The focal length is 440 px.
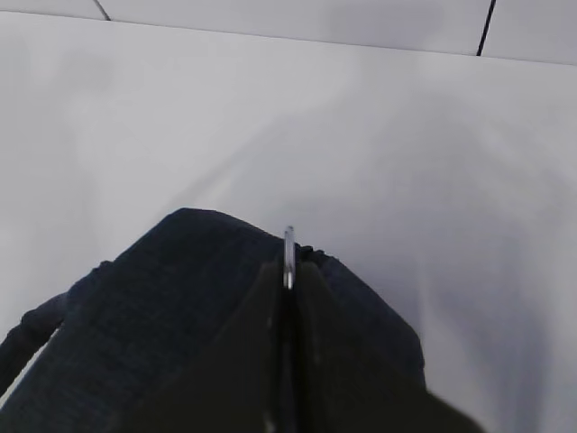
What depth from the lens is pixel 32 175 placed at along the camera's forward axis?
41.2cm

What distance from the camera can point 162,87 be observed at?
0.434 meters

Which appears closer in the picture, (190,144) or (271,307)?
(271,307)

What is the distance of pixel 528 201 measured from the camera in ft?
1.052

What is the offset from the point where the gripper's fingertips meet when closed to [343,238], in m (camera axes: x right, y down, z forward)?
(0.041, 0.004, 0.212)

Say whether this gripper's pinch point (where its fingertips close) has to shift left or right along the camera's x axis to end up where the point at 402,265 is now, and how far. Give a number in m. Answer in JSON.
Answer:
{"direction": "right", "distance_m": 0.081}

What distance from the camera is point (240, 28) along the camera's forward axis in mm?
443

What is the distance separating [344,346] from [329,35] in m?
0.381

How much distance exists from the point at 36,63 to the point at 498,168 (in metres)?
0.472

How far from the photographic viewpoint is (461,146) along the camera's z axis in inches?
13.75

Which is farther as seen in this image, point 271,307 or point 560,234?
point 560,234

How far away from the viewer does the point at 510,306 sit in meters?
0.292

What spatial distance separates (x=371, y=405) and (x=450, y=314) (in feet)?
0.848

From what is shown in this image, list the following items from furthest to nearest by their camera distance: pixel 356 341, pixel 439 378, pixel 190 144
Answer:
pixel 190 144
pixel 439 378
pixel 356 341

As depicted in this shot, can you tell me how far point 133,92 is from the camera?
0.438m

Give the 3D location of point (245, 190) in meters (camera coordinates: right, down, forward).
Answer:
(-0.037, -0.008, 0.367)

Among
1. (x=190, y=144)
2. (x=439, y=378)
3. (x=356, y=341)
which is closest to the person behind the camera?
(x=356, y=341)

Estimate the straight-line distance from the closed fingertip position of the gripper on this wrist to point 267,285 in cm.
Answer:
2.1

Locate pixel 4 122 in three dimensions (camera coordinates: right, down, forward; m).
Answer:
(-0.289, -0.079, 0.450)

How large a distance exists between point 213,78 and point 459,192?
0.816ft

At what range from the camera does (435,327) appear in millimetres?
294

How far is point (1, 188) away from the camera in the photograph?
0.412 metres

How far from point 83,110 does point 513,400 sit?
0.432 metres

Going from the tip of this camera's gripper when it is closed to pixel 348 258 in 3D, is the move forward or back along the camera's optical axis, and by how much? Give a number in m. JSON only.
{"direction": "forward", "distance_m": 0.204}

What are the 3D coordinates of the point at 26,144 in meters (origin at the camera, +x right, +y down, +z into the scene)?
(-0.255, -0.053, 0.431)

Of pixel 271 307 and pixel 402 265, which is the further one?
pixel 402 265

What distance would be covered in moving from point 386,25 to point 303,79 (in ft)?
0.277
